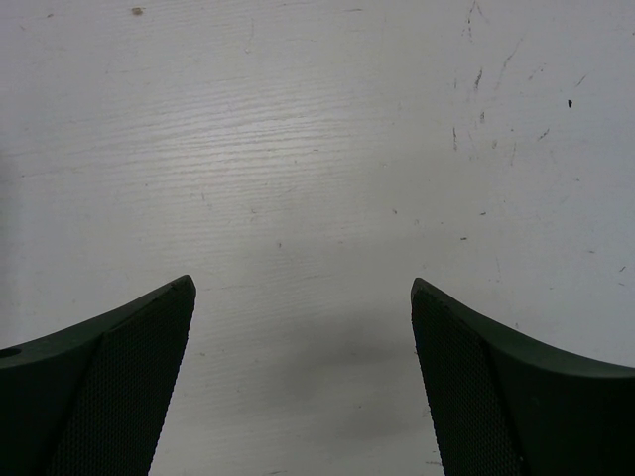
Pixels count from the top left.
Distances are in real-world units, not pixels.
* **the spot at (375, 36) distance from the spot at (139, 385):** 25.3 centimetres.
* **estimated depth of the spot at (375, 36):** 26.1 centimetres.
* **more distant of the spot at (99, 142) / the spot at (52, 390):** The spot at (99, 142).
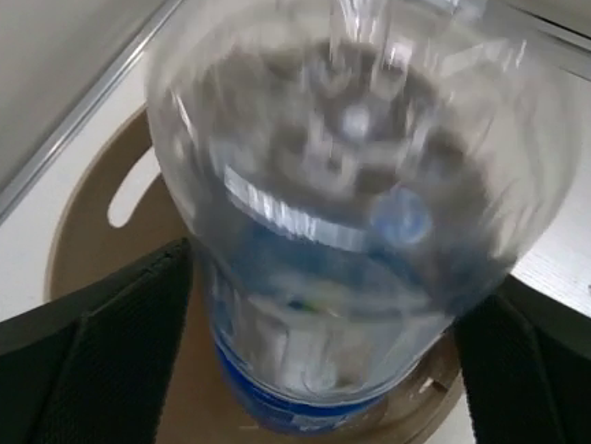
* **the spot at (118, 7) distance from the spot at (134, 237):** 45.0 centimetres.
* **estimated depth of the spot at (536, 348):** 8.0 centimetres.
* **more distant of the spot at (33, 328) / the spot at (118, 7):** The spot at (118, 7).
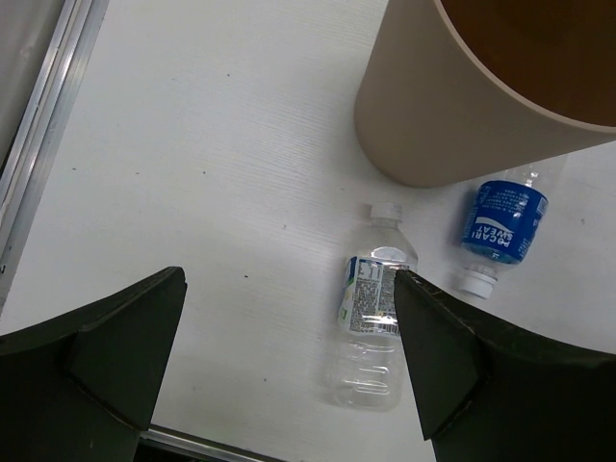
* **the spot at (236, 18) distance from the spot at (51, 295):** 35.8 centimetres.
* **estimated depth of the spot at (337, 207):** 41.1 centimetres.
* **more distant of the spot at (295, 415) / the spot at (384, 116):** The spot at (295, 415).
